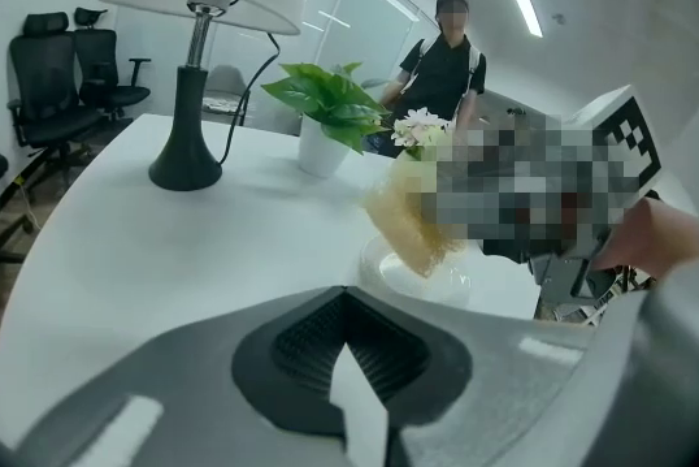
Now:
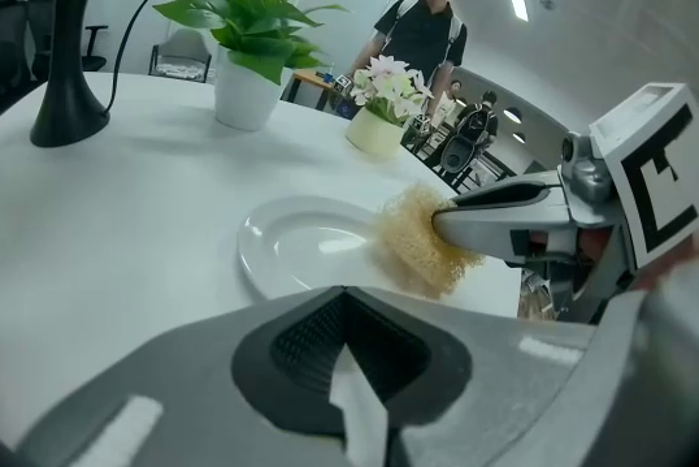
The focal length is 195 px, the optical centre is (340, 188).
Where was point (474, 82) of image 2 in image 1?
[497, 101]
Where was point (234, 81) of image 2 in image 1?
[319, 142]
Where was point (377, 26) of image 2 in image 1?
[402, 65]
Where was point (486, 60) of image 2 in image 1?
[506, 78]
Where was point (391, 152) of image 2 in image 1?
hidden
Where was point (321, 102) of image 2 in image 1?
hidden
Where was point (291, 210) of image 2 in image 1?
[375, 238]
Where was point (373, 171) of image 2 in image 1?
hidden
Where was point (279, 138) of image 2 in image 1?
[346, 182]
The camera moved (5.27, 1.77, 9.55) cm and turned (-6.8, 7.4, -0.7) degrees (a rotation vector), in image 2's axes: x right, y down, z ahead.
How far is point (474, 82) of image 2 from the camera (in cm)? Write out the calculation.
Same point in image 1: (497, 101)
Lens distortion: too large to triangulate
Depth ~ 283.7 cm
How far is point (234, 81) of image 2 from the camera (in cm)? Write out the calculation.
Same point in image 1: (319, 142)
Lens distortion: too large to triangulate
Depth ~ 19.8 cm
